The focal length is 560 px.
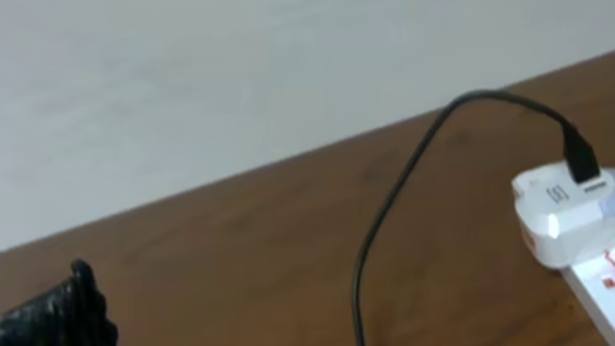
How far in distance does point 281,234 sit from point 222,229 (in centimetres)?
7.3

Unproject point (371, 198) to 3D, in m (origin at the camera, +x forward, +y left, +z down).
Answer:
(0.506, -0.059, 0.022)

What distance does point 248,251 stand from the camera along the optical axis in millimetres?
507

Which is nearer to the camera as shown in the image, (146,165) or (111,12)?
(111,12)

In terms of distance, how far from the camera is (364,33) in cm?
56.9

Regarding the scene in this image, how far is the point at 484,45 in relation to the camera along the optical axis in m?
0.572

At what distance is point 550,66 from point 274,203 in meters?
0.330

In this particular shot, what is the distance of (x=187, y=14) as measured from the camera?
563mm

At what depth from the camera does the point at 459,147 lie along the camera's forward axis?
1.712 ft

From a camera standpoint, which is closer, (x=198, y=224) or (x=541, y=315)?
(x=541, y=315)

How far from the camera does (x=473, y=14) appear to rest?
0.557 m

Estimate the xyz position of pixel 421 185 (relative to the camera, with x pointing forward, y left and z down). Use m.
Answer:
(0.492, -0.102, 0.011)

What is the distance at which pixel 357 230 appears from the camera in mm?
473

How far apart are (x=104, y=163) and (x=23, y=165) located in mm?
85

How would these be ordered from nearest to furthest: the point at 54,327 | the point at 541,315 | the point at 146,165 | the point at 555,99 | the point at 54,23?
the point at 54,327, the point at 541,315, the point at 555,99, the point at 54,23, the point at 146,165

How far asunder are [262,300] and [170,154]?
25.4cm

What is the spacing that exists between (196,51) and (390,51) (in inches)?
7.84

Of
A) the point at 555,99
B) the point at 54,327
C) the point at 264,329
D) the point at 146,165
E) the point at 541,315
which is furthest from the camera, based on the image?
the point at 146,165

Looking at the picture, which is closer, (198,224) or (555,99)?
(555,99)

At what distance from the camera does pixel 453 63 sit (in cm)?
58.3

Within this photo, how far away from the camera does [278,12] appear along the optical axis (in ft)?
1.839

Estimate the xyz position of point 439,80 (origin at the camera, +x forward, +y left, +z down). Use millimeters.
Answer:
(592, -143, -100)

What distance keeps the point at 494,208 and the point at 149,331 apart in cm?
28.3
